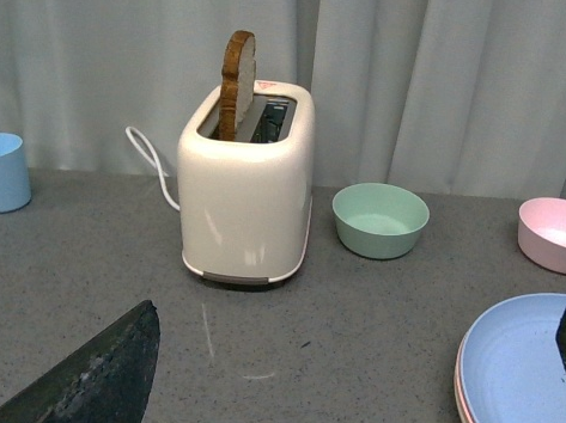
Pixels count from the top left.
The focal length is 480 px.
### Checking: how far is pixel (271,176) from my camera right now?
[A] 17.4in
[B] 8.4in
[A]

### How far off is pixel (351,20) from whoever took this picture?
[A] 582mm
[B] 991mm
[A]

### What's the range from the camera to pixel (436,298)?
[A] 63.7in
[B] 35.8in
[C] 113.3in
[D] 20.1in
[D]

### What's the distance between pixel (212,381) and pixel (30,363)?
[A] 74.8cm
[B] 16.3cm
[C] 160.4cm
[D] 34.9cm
[B]

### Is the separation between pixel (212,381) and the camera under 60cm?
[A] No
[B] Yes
[B]

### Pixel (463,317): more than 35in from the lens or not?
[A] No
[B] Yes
[A]

